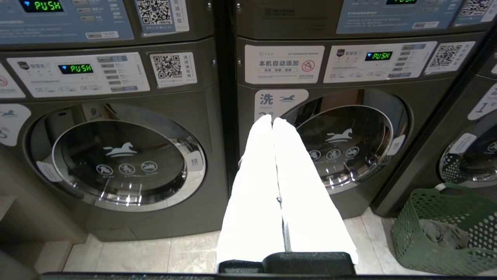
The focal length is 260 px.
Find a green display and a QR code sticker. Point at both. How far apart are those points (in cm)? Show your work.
Green display: at (70, 68), depth ~ 59.1 cm
QR code sticker: at (157, 14), depth ~ 53.7 cm
Difference in the image plane ~ 24.5 cm
Depth difference = 59.1 - 53.7 = 5.4 cm
Distance = sqrt(difference in the image plane**2 + depth difference**2) = sqrt(24.5**2 + 5.4**2) = 25.1 cm
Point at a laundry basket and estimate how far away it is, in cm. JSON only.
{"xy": [464, 210], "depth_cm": 117.9}
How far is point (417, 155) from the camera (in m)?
1.023
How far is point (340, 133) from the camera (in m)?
0.879
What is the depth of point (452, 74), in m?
0.742
